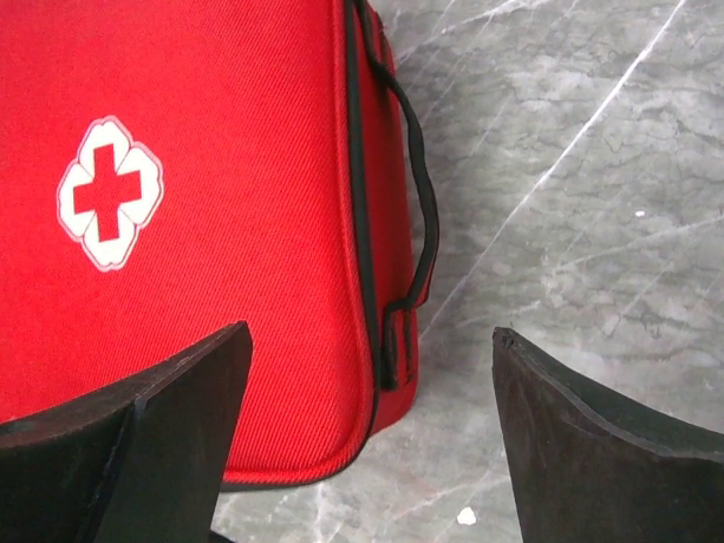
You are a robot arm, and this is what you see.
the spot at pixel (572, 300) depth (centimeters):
25.8
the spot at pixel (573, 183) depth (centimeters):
26.1
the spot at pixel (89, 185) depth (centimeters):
23.0
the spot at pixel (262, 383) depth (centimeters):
19.9
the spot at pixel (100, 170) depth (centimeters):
22.8
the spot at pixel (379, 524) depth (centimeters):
28.7
